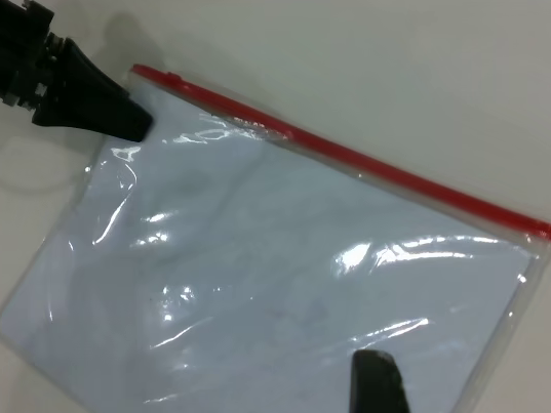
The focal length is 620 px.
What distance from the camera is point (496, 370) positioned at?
0.32m

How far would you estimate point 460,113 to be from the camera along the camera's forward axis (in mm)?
380

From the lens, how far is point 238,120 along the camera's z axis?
420mm

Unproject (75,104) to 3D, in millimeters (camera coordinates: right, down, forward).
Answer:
(-128, -66, 399)

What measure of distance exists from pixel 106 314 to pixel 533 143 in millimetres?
279

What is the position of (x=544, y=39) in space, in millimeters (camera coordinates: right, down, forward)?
(160, -100, 383)

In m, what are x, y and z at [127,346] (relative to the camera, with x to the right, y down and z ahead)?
(-0.093, 0.089, 0.389)

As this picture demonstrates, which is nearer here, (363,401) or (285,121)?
(363,401)

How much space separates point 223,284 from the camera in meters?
0.38

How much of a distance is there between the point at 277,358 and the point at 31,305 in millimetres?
185

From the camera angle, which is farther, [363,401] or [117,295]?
[117,295]

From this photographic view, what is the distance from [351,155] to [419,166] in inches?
1.63

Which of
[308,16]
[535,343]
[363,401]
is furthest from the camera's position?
[308,16]

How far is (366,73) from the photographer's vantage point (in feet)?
1.35

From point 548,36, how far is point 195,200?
23.8 cm

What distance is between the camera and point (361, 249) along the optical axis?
36.4 cm

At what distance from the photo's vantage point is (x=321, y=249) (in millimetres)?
372

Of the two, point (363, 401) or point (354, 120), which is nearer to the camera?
point (363, 401)

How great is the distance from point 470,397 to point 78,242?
0.889 feet

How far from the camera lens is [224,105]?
429 mm

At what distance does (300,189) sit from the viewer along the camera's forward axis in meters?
0.39

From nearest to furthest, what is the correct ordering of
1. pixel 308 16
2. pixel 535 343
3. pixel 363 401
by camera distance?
pixel 363 401 → pixel 535 343 → pixel 308 16

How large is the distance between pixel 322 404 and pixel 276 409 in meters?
0.03
